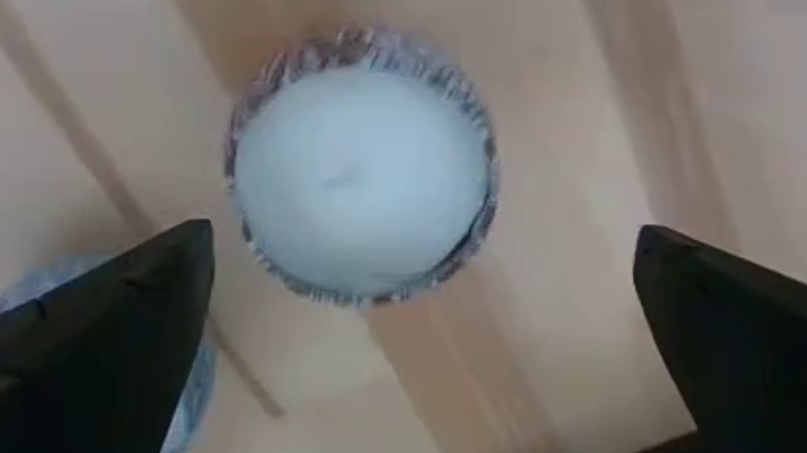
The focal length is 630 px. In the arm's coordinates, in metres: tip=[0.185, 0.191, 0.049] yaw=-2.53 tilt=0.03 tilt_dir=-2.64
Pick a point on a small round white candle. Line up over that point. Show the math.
Small round white candle: pixel (358, 190)
Spot straight below the gripper: (415, 188)
Gap right in the picture ≈ -0.012 m
Gap up in the picture ≈ 0.000 m
Picture right, in the arm's axes = (cos(yaw), sin(yaw)) = (cos(-2.53), sin(-2.53)) = (-0.819, -0.574)
Picture up, in the arm's axes = (-sin(yaw), cos(yaw)) = (0.574, -0.819)
Move = gap right · picture right + gap up · picture up = -0.012 · (-0.819, -0.574) + 0.000 · (0.574, -0.819) = (0.010, 0.007) m
New position = tip + move = (0.185, 0.191) + (0.010, 0.007) = (0.195, 0.198) m
Distance to move = √(0.010² + 0.007²) = 0.012 m
Lined up before the move (within 0.02 m)? 0.012 < 0.02, so yes
